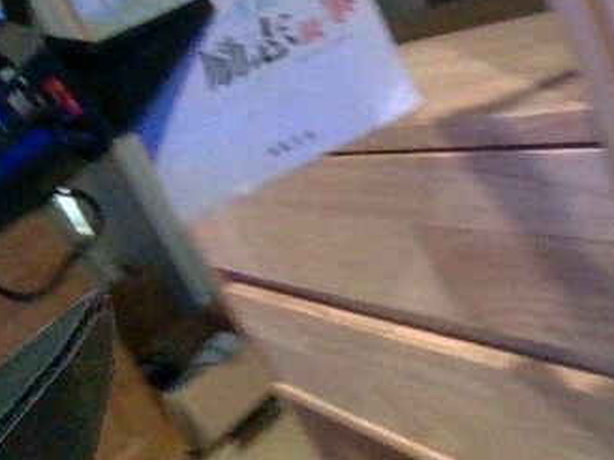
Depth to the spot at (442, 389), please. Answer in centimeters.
60.0 cm.

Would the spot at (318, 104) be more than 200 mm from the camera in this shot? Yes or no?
Yes.

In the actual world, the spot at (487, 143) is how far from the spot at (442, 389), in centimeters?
26.6 cm.

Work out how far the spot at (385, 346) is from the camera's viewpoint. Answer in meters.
0.631 m.

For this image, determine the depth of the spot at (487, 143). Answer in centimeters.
39.7 cm.

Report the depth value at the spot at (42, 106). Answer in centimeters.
35.2 cm.

